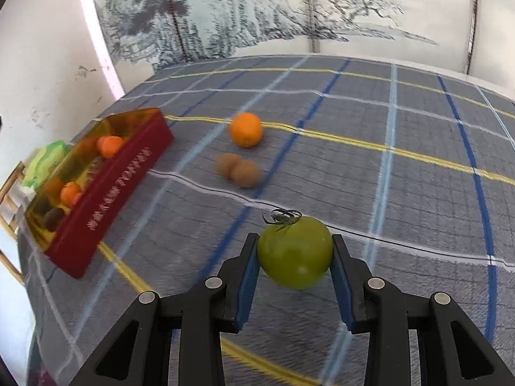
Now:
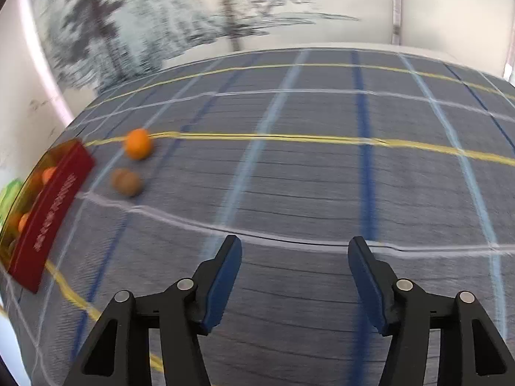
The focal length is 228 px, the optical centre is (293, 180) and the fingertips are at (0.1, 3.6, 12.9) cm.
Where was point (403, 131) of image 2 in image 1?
[497, 166]
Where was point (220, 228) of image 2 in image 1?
[376, 237]
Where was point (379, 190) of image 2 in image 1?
[490, 216]
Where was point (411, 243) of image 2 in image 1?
[513, 260]
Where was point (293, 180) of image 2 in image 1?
[429, 197]
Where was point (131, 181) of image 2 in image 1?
[249, 170]
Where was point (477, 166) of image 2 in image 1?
out of view
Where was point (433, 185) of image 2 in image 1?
out of view
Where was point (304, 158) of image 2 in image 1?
[433, 178]
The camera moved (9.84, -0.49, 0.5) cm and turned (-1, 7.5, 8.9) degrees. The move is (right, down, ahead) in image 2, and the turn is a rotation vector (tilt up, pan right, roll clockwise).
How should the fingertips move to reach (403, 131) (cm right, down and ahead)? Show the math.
Same point in image 1: (497, 166)
Lens distortion: too large to triangulate
Estimated depth ~ 21.6 cm
Right of the camera ~ 11.6 cm
Down from the camera ~ -5.2 cm
From the fingertips = (right, down, depth) - fingertips = (11.6, -5.2, 21.6) - (0.1, 3.6, 12.9) = (11.5, -8.8, 8.7) cm
Would the fingertips close on that exact spot? no
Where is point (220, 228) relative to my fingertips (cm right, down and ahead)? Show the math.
Same point in image 1: (376, 237)
Lens distortion: small
Without the rotation = (376, 237) rotated by (1, -7.5, -8.9) degrees = (350, 220)
Shift in x = 350 - 220 = 130 px
Pixels from centre = 350 - 293 = 57 px
Depth = (focal length * move right - pixels from centre * move ahead) / shift = (228 * 9.84 - 57 * 0.5) / 130 = (2243.52 - 28.5) / 130 = 2215.02 / 130 = 17.0 cm
Right of the camera ~ -5.7 cm
Down from the camera ~ 3.8 cm
From the fingertips = (right, down, depth) - fingertips = (-5.7, 3.8, 17.0) - (0.1, 3.6, 12.9) = (-5.8, 0.2, 4.1) cm
Would the fingertips close on that exact spot? no
